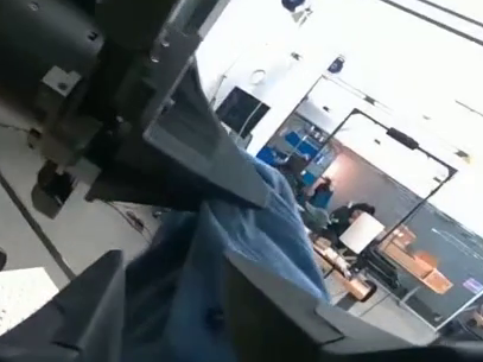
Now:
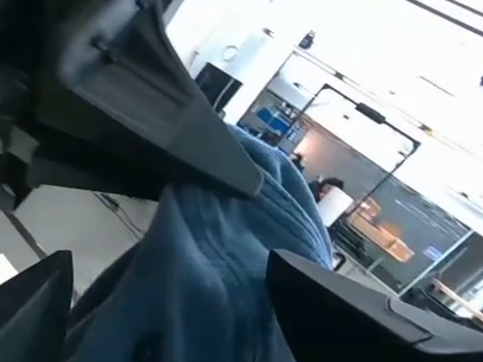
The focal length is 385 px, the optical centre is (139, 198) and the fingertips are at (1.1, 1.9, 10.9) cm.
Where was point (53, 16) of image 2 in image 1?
[131, 86]
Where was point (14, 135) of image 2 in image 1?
[79, 164]
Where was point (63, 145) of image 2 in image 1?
[120, 172]
